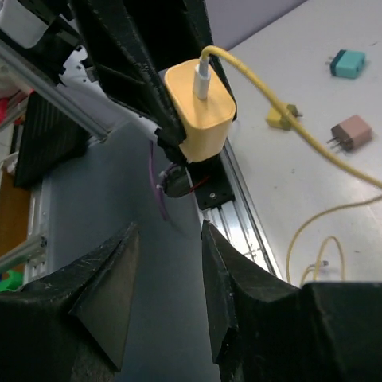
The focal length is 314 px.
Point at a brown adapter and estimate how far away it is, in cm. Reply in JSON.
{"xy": [352, 134], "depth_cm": 48.0}
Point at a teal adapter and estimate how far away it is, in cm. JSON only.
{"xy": [349, 62], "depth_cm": 53.9}
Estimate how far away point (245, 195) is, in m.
0.560
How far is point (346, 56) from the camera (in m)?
0.547
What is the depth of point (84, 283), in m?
0.076
